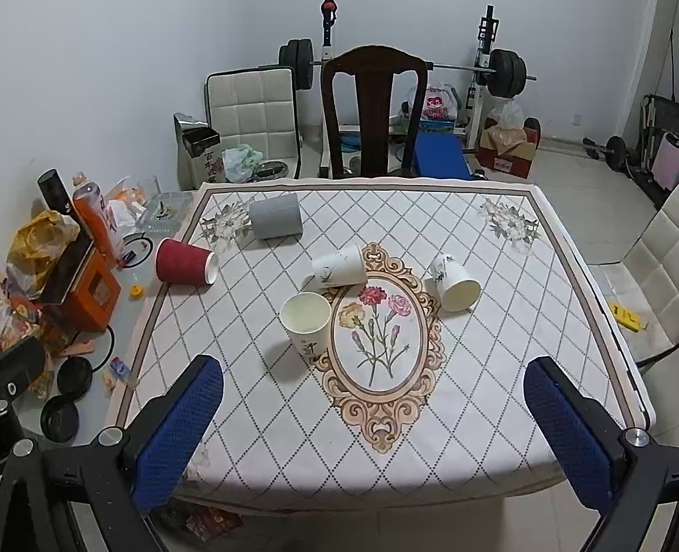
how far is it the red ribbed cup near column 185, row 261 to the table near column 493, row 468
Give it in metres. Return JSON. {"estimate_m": 0.623}
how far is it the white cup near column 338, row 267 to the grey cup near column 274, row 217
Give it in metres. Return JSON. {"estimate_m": 0.187}
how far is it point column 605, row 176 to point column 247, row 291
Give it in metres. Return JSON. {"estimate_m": 2.947}
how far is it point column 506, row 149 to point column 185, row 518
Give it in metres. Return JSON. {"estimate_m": 2.489}
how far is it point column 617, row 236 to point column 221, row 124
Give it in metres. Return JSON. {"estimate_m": 2.359}
